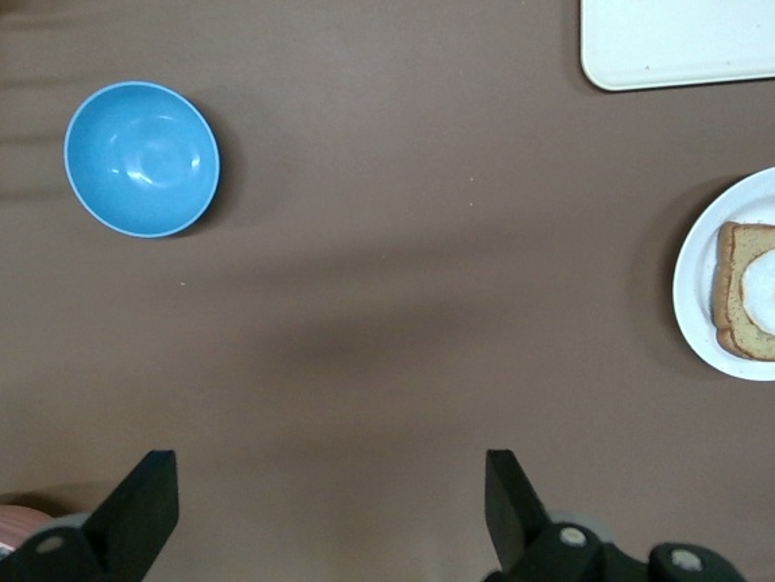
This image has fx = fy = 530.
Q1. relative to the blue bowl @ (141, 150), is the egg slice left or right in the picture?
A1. Right

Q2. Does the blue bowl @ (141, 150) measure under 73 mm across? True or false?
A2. False

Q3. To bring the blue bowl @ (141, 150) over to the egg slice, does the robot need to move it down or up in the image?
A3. Down

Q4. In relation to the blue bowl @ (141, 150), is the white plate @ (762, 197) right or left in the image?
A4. Right

